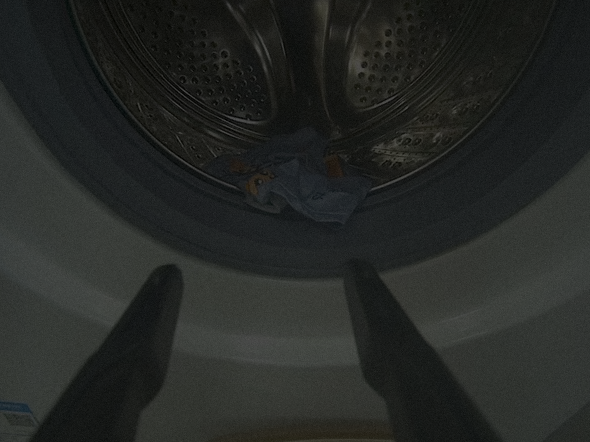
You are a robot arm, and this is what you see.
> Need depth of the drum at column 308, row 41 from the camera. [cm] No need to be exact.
46
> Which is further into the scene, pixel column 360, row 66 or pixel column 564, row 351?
pixel column 360, row 66
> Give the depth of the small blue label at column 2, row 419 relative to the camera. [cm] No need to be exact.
36
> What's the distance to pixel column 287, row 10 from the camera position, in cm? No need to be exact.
44
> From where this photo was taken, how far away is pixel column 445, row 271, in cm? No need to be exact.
29
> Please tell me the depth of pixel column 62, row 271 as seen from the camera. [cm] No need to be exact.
26
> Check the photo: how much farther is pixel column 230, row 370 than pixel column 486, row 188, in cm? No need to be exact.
7
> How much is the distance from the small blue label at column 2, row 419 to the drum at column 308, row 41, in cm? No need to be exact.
49
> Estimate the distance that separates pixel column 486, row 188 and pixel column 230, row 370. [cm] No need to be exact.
22
